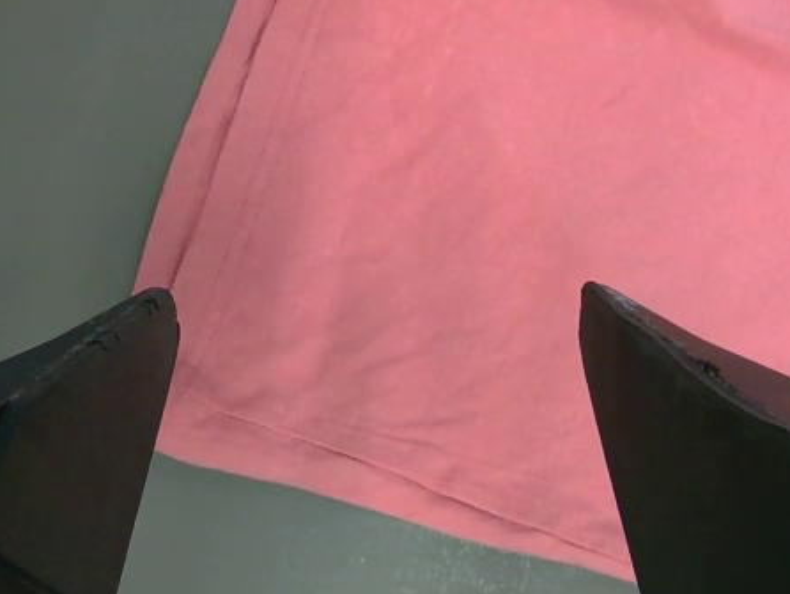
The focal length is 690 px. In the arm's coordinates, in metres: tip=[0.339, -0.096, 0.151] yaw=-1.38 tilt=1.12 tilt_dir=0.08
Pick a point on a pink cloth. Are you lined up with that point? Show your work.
Pink cloth: at (560, 36)
Going straight down, the gripper lands at: (306, 338)
Gap right in the picture ≈ 0.113 m
Gap up in the picture ≈ 0.138 m
Picture right, in the arm's axes = (cos(yaw), sin(yaw)) = (cos(-1.38), sin(-1.38)) = (0.190, -0.982)
Picture up, in the arm's axes = (-sin(yaw), cos(yaw)) = (0.982, 0.190)
Move = gap right · picture right + gap up · picture up = 0.113 · (0.190, -0.982) + 0.138 · (0.982, 0.190) = (0.157, -0.085) m
Goal = tip + move = (0.339, -0.096) + (0.157, -0.085) = (0.496, -0.181) m
Distance to move = √(0.157² + (-0.085)²) = 0.179 m
Lined up (within 0.02 m)? 0.179 ≥ 0.02, so no
